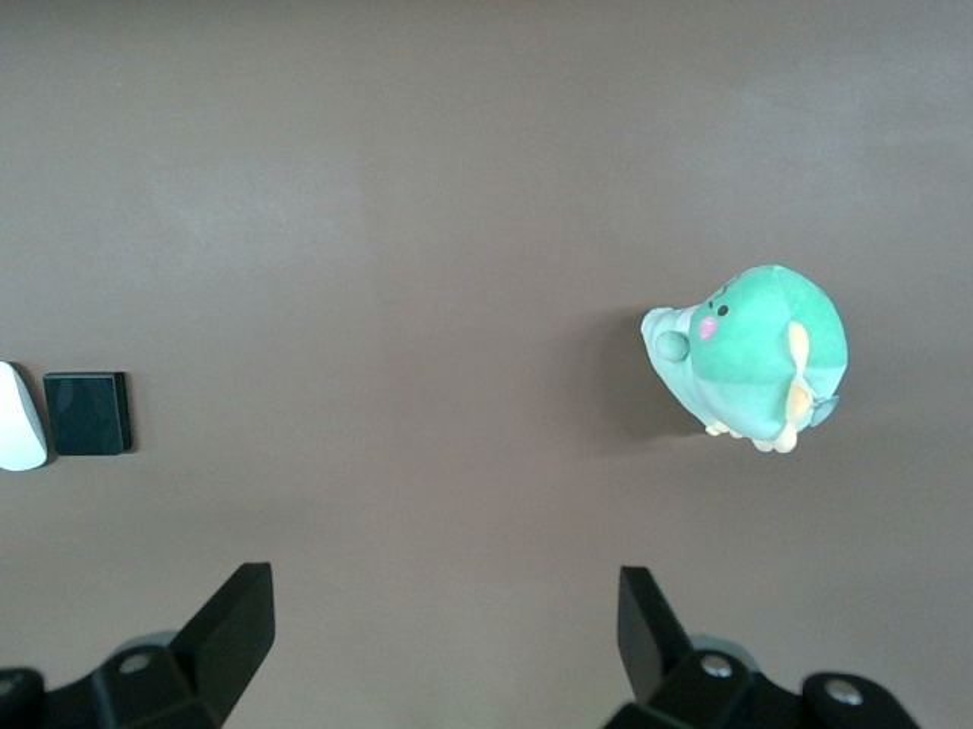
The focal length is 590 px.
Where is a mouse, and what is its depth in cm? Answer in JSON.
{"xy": [22, 433], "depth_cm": 58.8}
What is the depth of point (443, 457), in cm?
59.7
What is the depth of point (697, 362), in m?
0.436
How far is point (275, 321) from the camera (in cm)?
57.8
